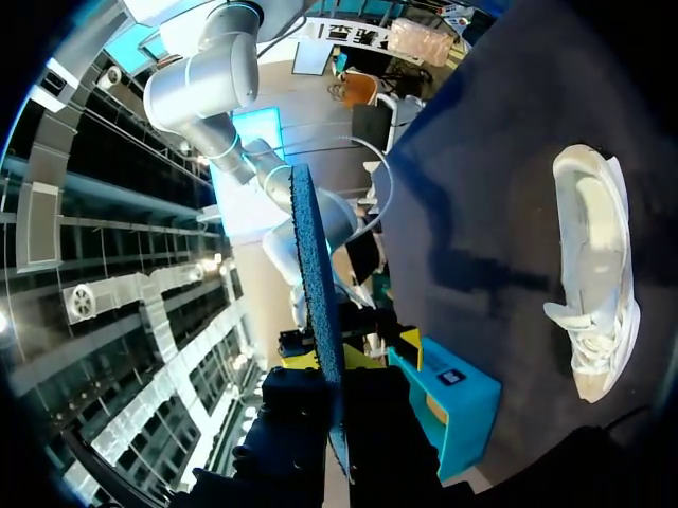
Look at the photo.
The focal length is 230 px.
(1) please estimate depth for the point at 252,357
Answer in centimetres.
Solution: About 654.3 cm.
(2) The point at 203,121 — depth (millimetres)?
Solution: About 277 mm.
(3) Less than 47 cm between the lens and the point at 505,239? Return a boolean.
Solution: True
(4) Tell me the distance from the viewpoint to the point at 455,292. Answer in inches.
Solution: About 19.4 in.
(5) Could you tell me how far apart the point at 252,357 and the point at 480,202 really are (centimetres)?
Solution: About 767.4 cm.
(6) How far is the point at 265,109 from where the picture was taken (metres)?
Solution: About 1.432 m.
